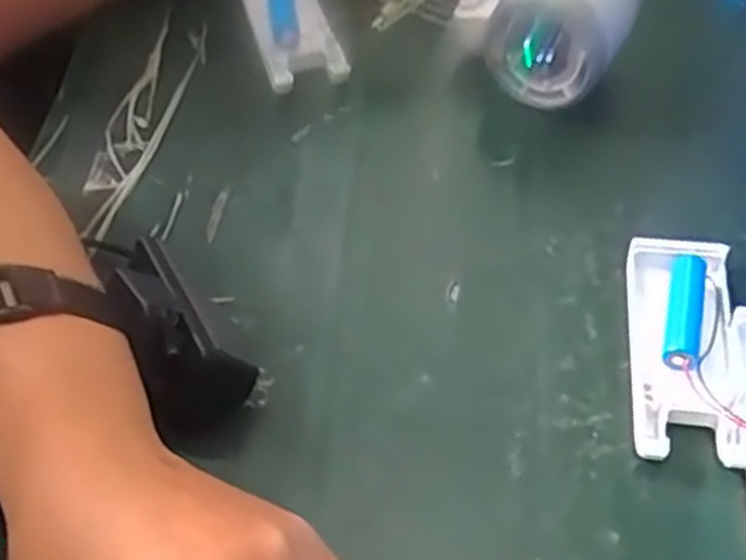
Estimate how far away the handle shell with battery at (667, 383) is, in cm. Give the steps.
Opposite edges: (664, 239), (664, 459)
Real size ≈ 8.6 cm
Size in pixels = 459 − 239 = 220 px
Focal length ≈ 870 px
Distance from the camera = focal length × real size ÷ size in pixels = 870 × 8.6 ÷ 220 = 34.0 cm
